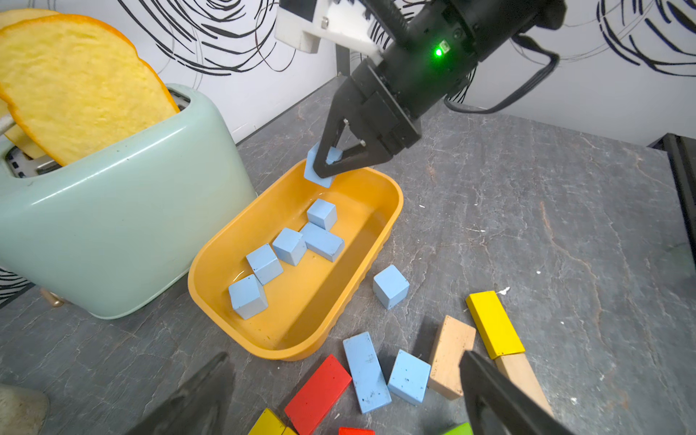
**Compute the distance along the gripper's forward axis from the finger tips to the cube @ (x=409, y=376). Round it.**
0.07 meters from the fingertips.

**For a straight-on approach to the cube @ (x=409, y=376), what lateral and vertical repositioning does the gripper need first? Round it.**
About 0.06 meters to the right and 0.13 meters down.

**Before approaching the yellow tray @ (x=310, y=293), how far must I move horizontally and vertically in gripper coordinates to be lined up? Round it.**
The alignment correction needed for the yellow tray @ (x=310, y=293) in the gripper frame is 0.04 meters to the left and 0.12 meters down.

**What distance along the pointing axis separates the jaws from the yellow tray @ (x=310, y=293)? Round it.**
0.16 meters or so.

